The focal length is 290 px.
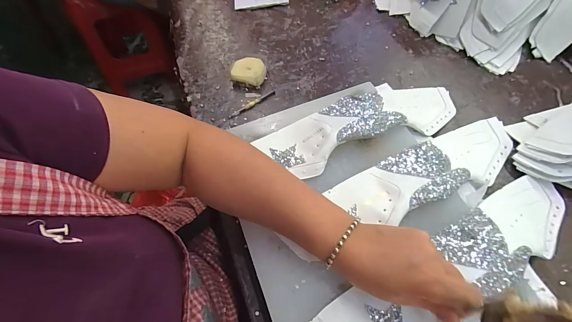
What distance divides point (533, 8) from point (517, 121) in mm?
215

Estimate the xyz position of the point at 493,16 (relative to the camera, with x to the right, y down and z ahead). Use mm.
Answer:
(379, -265, 521)

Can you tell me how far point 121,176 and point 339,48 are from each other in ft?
1.563

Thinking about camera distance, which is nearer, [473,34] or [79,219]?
[79,219]

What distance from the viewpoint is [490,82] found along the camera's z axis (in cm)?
53.0

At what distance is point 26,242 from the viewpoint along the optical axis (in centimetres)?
17.6

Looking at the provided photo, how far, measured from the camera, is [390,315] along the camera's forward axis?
0.299 meters

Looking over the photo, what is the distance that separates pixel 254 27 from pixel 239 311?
22.22 inches

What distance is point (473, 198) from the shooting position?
37.4cm

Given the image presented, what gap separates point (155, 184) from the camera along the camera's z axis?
1.027 feet

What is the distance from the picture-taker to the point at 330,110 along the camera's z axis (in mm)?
418

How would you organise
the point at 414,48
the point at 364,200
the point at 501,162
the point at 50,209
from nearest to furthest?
the point at 50,209 → the point at 364,200 → the point at 501,162 → the point at 414,48

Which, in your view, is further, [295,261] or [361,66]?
[361,66]

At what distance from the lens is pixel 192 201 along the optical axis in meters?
0.573

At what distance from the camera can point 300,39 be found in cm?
60.5

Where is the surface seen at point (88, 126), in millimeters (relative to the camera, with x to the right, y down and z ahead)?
(-157, -28, 229)

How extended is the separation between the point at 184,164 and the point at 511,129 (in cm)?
50.7

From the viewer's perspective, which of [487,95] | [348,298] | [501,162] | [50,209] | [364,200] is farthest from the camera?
[487,95]

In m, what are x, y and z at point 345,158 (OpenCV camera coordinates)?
(0.083, -0.004, 0.399)

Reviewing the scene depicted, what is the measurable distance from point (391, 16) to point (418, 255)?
22.29 inches

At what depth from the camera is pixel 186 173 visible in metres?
0.303

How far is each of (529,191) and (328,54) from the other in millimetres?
401
